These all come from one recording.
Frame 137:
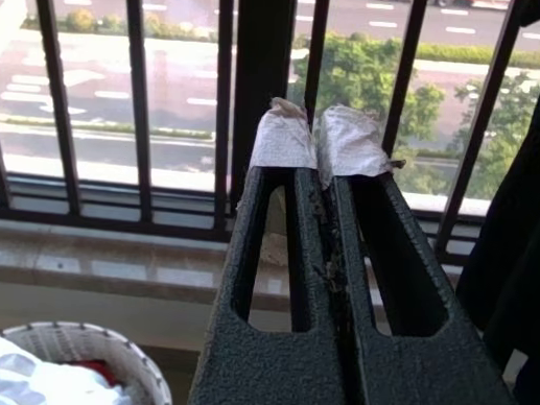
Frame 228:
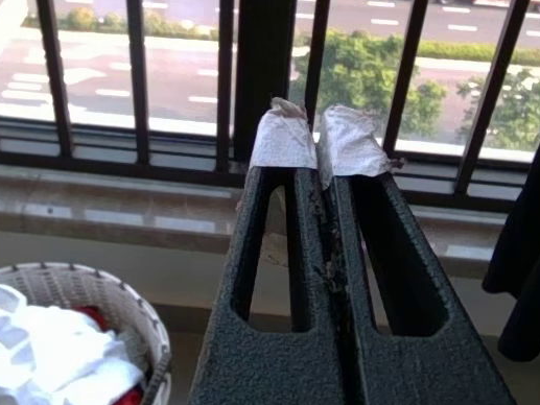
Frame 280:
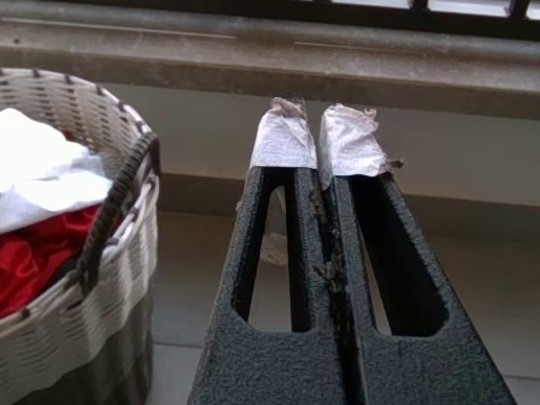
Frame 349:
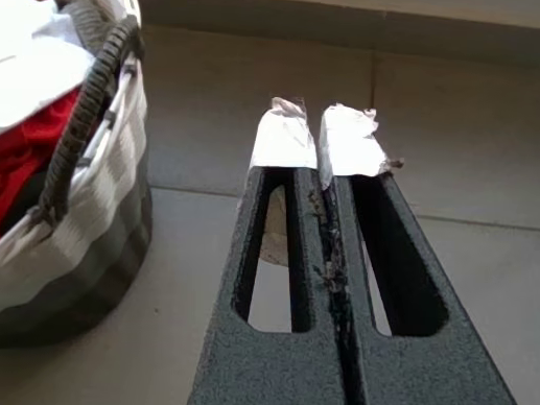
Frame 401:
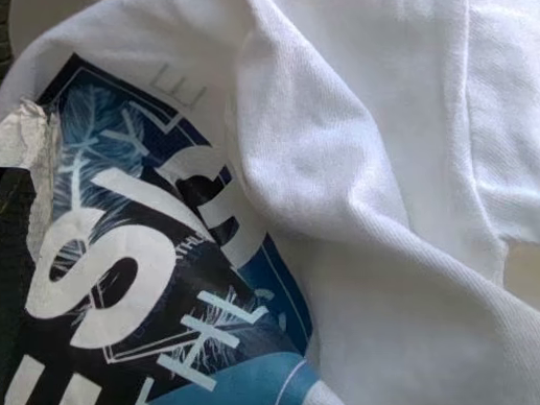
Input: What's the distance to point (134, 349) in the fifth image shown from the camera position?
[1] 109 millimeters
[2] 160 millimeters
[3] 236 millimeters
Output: [2] 160 millimeters
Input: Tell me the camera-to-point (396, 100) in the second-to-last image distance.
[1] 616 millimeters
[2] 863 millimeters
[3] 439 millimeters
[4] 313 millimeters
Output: [2] 863 millimeters
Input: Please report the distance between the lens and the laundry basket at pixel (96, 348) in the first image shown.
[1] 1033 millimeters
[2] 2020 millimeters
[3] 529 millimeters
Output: [1] 1033 millimeters
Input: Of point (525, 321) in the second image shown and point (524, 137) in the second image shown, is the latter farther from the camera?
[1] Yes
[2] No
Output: [1] Yes
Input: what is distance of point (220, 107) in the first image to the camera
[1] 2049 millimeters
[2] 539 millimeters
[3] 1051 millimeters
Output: [3] 1051 millimeters
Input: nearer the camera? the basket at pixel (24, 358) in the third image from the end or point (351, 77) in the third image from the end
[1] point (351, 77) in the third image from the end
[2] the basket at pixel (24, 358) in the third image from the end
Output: [2] the basket at pixel (24, 358) in the third image from the end
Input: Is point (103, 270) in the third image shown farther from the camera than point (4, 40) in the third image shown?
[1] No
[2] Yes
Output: [1] No
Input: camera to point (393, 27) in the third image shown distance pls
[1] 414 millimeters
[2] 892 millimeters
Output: [2] 892 millimeters
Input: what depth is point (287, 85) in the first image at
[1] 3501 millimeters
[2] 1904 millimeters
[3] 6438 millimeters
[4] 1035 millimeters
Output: [4] 1035 millimeters
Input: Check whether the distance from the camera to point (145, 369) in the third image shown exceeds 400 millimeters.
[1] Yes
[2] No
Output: [1] Yes
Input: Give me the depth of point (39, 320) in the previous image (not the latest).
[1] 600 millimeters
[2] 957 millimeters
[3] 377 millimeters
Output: [1] 600 millimeters
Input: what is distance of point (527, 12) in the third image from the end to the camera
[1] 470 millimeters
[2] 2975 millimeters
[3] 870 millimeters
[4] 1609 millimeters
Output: [3] 870 millimeters
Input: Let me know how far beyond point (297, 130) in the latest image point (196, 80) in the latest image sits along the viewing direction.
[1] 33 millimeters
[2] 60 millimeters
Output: [1] 33 millimeters
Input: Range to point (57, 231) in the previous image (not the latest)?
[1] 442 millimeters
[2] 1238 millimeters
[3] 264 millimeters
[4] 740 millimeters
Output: [1] 442 millimeters
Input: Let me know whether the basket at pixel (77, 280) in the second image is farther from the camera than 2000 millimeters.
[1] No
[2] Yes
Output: [1] No
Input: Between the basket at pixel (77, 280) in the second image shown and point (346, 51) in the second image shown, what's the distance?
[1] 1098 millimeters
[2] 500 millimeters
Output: [2] 500 millimeters
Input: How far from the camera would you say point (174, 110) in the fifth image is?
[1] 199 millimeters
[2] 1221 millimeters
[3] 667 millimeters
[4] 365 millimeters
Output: [1] 199 millimeters
